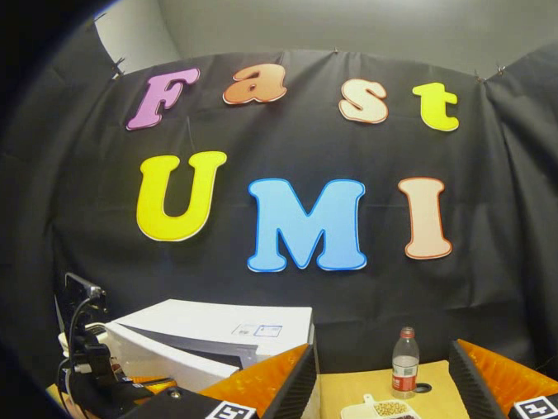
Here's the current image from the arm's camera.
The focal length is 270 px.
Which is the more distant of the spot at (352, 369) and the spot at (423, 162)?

spot at (423, 162)

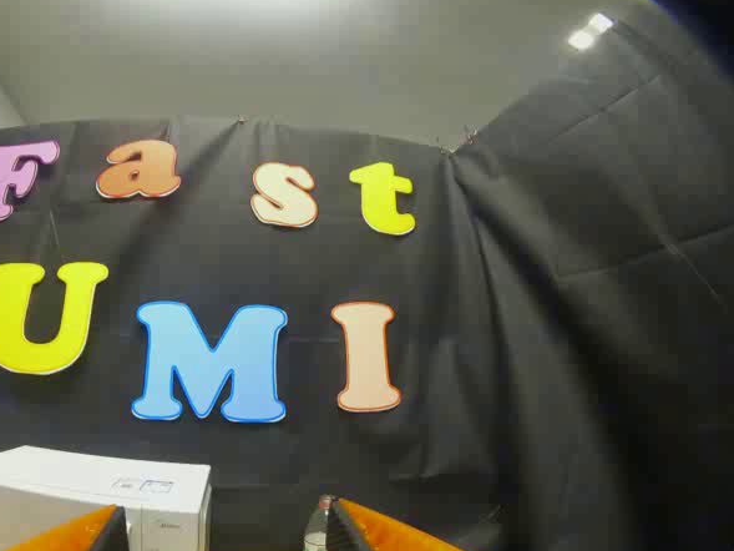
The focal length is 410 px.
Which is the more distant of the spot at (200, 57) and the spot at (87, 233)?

spot at (200, 57)

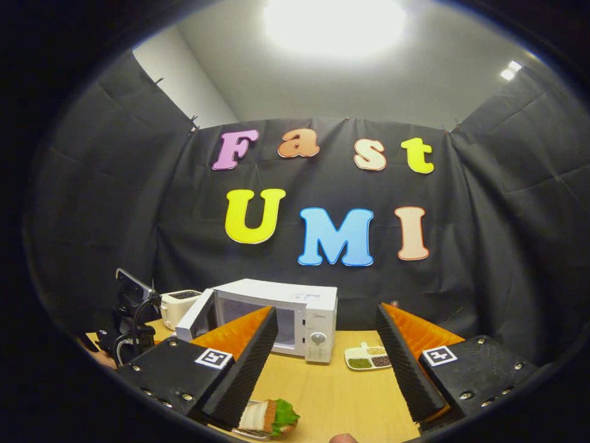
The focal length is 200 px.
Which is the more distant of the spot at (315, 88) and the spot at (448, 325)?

spot at (315, 88)

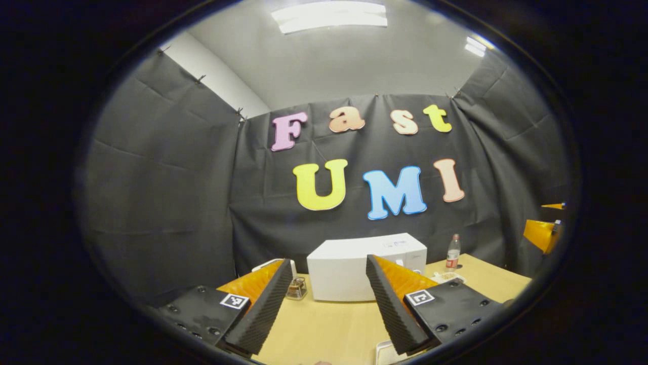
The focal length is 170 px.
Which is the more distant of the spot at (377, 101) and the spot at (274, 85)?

spot at (274, 85)

